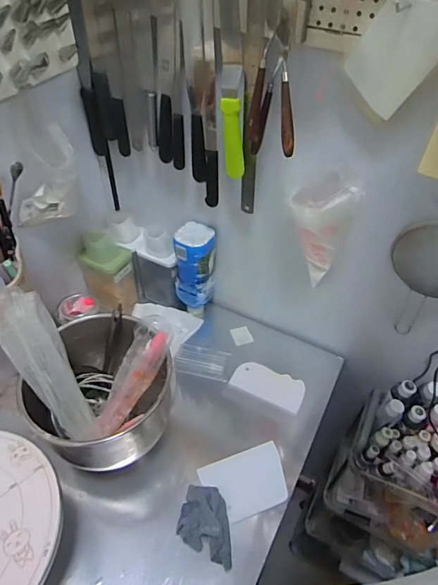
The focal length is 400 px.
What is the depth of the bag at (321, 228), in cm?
68.1
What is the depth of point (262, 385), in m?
0.865
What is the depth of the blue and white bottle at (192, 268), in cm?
92.1
